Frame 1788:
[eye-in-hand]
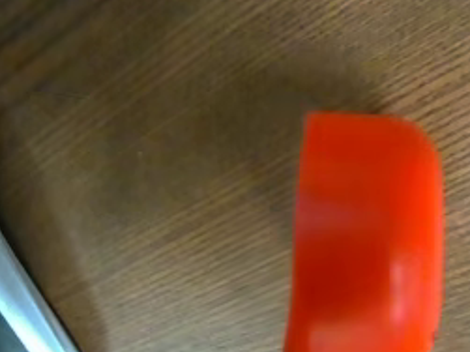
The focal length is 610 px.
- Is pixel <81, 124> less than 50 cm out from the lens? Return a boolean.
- True
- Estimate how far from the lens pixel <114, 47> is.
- ~20.2 cm
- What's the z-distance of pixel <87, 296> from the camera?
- ~23.6 cm
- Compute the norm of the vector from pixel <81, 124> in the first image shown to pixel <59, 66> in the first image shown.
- ~2.1 cm
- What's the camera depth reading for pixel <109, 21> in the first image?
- ~20.1 cm
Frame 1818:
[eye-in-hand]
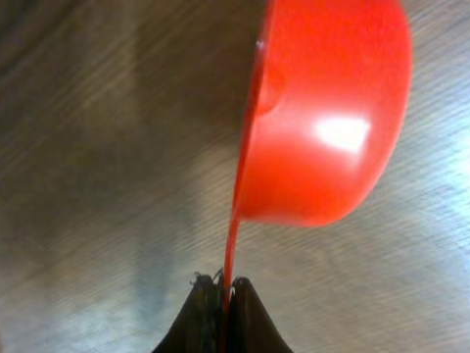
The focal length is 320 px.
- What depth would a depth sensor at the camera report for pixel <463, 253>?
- ~11.3 cm
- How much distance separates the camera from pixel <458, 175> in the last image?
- ~10.5 cm
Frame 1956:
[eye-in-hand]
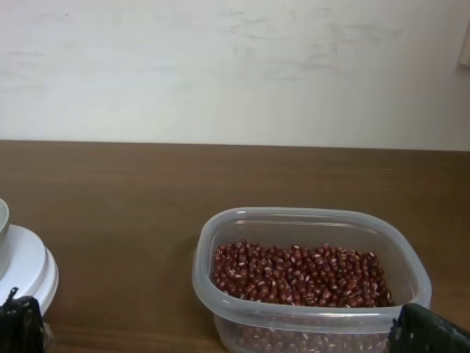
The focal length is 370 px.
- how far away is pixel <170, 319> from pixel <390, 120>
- ~48.2 cm
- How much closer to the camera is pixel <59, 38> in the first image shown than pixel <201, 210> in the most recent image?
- 23.6 cm
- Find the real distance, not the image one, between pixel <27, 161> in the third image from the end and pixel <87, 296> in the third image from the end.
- ~5.4 cm
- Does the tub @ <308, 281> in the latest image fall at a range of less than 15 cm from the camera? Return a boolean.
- False
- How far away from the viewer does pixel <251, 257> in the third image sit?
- ~30.2 cm
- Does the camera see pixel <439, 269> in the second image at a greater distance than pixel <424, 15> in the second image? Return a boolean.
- True
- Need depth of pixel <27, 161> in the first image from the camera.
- ~23.4 cm
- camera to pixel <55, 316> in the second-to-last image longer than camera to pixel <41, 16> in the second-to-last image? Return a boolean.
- True
